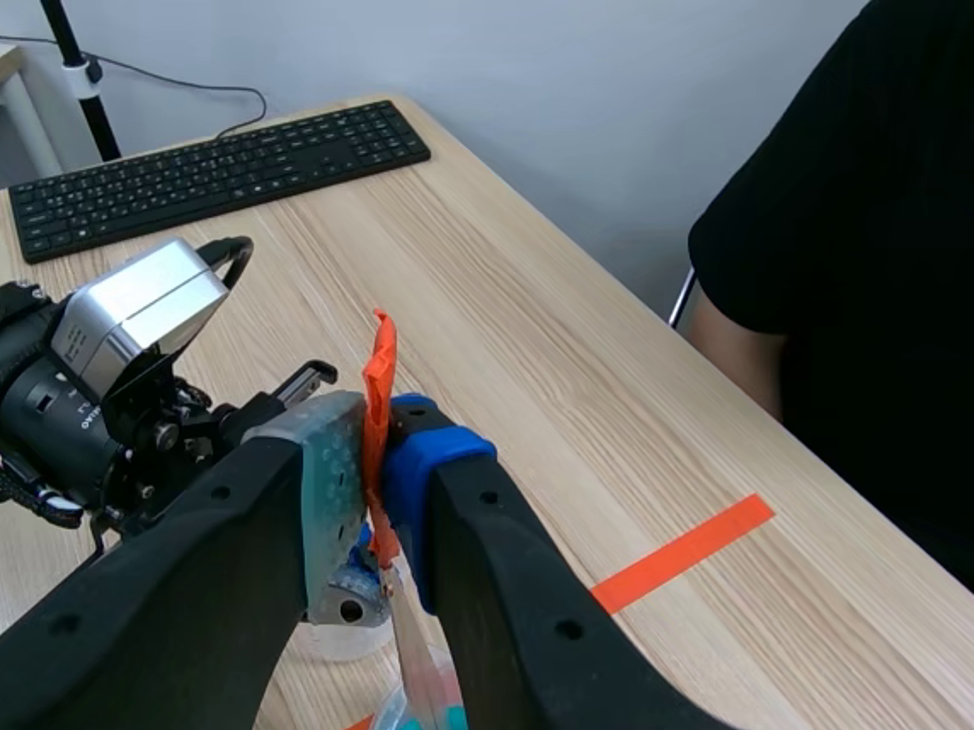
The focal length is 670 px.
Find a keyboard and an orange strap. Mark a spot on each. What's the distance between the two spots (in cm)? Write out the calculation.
Keyboard: at (101, 205), depth ≈ 65.6 cm
Orange strap: at (370, 458), depth ≈ 12.2 cm
Difference across the image ≈ 38.5 cm
Depth difference = 65.6 − 12.2 = 53.4 cm
Straight-line distance = √(difference across the image² + depth difference²) = √(38.5² + 53.4²) = 65.8 cm
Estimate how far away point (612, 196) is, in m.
0.886
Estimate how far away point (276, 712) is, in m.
0.376
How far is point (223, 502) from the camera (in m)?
0.085
